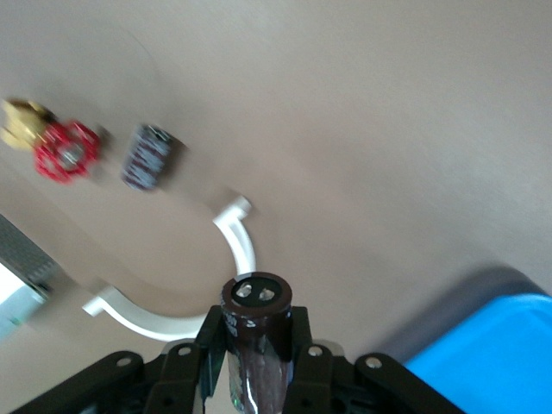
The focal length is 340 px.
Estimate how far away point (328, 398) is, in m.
0.09
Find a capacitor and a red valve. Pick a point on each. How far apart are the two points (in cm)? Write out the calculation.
Capacitor: at (152, 142), depth ≈ 25.3 cm
Red valve: at (70, 148), depth ≈ 25.3 cm
Gap in the image plane ≈ 6.3 cm
Depth gap = 25.3 - 25.3 = 0.0 cm
Total distance = √(gap in the image plane² + depth gap²) = √(6.3² + 0.0²) = 6.3 cm
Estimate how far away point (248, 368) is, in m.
0.14
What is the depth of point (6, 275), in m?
0.30
